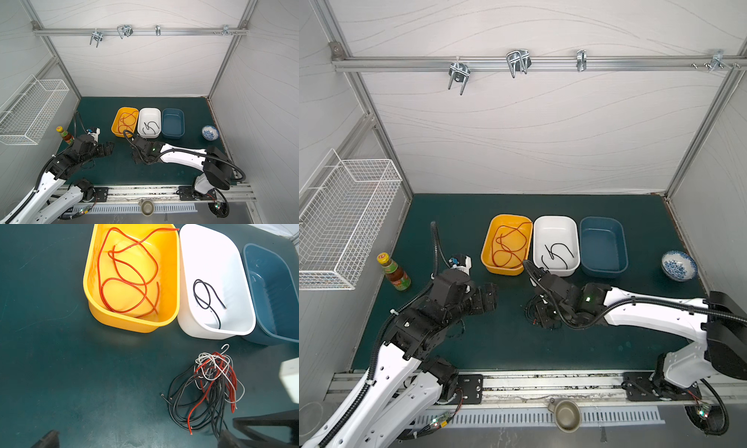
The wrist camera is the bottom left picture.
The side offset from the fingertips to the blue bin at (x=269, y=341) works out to 311 millimeters to the right.
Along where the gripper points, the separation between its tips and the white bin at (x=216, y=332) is 218 millimeters.
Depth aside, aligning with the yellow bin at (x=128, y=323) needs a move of 11 millimeters to the left and 5 millimeters up.
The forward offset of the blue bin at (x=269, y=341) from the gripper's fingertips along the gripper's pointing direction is 278 millimeters.
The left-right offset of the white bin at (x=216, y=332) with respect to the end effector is 151 millimeters to the right.
